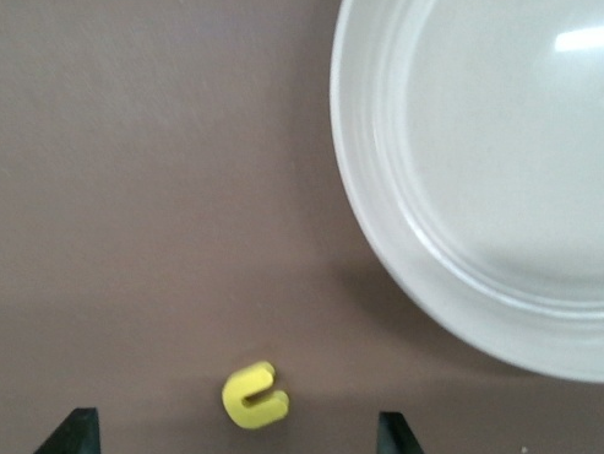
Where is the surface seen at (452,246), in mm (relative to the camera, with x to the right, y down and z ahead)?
(57, 7, 184)

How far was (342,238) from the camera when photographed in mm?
194

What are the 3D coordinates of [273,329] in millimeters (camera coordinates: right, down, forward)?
(-12, 43, 198)

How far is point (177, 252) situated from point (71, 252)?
4.6 cm

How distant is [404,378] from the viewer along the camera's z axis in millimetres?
199

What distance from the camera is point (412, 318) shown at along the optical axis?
0.196 meters

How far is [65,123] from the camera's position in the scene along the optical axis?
192 mm

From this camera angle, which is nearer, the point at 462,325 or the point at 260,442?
the point at 462,325

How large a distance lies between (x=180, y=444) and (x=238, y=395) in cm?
3.9

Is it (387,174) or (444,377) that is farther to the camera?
(444,377)

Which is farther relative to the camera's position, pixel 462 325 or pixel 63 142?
pixel 63 142

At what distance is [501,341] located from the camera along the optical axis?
0.571 ft

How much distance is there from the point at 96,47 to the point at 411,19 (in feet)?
0.403

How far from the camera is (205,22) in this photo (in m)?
0.188

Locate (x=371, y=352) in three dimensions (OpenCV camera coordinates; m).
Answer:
(0.029, 0.053, 0.198)

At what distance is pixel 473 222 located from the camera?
0.186 meters

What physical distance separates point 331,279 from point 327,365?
0.122 feet

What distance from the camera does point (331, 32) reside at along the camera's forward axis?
18.7 cm

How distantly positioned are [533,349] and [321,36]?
0.142 m

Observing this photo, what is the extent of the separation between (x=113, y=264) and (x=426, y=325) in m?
0.134

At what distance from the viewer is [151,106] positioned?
19.1cm
